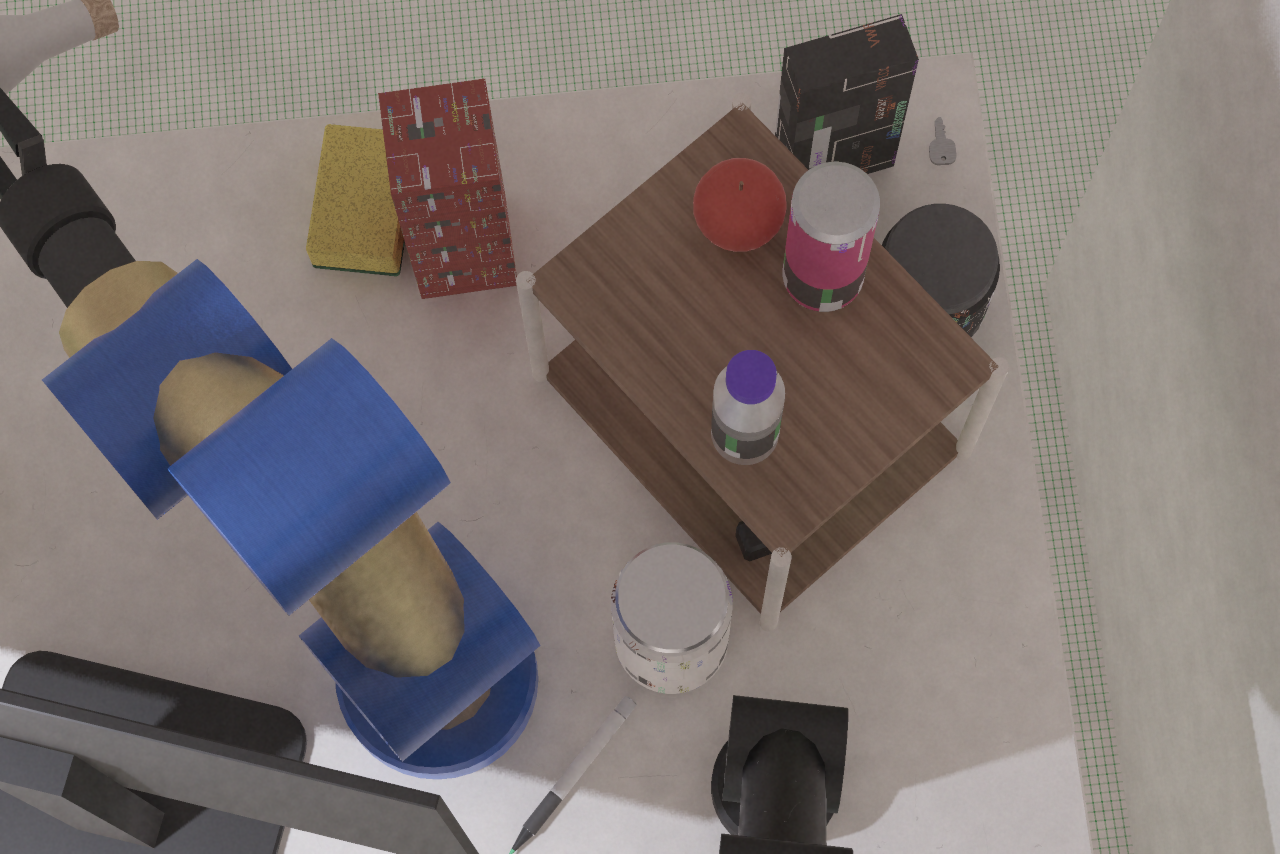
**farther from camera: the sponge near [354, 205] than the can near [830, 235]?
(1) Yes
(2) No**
(1) Yes

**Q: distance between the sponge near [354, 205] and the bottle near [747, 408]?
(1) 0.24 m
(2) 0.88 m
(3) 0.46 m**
(3) 0.46 m

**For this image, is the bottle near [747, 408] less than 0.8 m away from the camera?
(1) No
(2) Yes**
(1) No

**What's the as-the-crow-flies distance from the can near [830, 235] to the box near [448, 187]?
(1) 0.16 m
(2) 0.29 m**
(2) 0.29 m

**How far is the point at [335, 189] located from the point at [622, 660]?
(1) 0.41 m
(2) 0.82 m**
(1) 0.41 m

